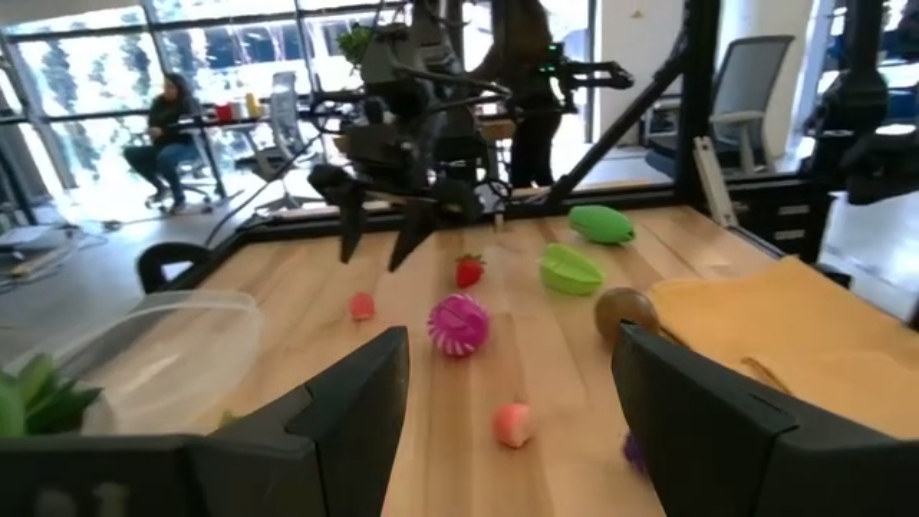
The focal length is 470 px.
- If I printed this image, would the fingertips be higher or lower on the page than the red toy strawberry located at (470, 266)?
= lower
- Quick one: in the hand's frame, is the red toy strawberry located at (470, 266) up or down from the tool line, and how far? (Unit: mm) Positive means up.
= -134
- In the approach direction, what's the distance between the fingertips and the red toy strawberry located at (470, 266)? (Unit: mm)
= 416
